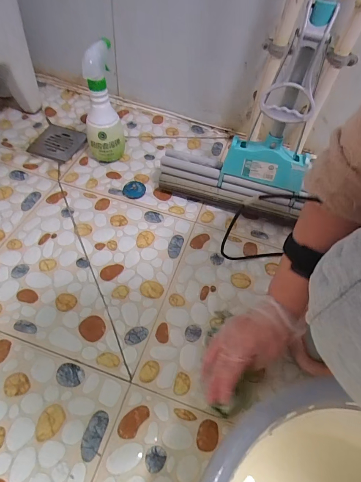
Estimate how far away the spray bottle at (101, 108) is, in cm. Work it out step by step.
Edge pixels: (94, 42), (111, 162)
True size ≈ 23.8 cm
Size in pixels = √((111 − 94)² + (162 − 42)²) = 121 px
Focal length ≈ 290 px
Depth = focal length × true size / size in pixels = 290 × 23.8 / 121 = 57.0 cm
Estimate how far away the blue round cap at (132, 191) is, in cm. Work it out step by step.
Edge pixels: (122, 190), (146, 190)
True size ≈ 4.8 cm
Size in pixels = 146 − 122 = 24 px
Depth = focal length × true size / size in pixels = 290 × 4.8 / 24 = 58.0 cm
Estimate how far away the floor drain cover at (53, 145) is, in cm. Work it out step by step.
Edge pixels: (27, 151), (86, 135)
True size ≈ 14.1 cm
Size in pixels = √((86 − 27)² + (151 − 135)²) = 61 px
Depth = focal length × true size / size in pixels = 290 × 14.1 / 61 = 67.0 cm
